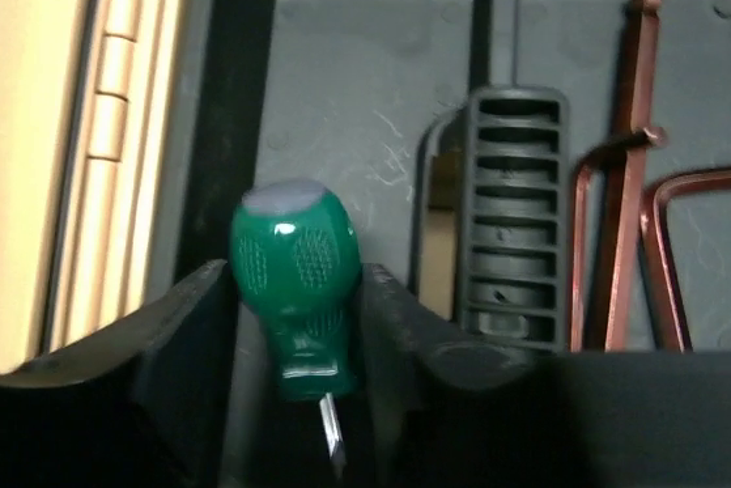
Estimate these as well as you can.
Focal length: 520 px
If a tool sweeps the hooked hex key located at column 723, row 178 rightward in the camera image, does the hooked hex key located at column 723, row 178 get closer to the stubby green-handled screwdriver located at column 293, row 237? no
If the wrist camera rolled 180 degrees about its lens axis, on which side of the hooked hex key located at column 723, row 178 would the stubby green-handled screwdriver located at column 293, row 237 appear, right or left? right
